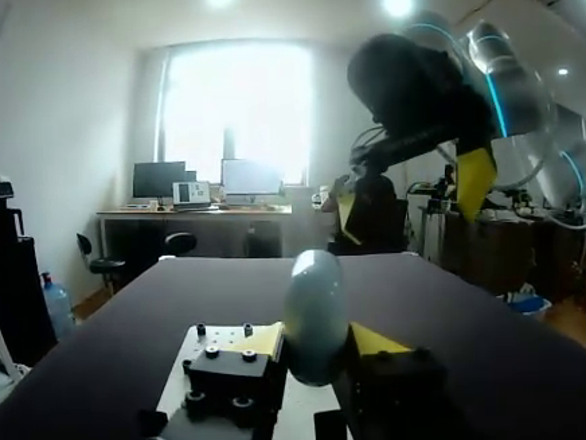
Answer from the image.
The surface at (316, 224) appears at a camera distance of 2.78 meters.
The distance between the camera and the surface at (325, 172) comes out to 2.84 meters.
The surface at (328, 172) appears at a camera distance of 2.84 meters.
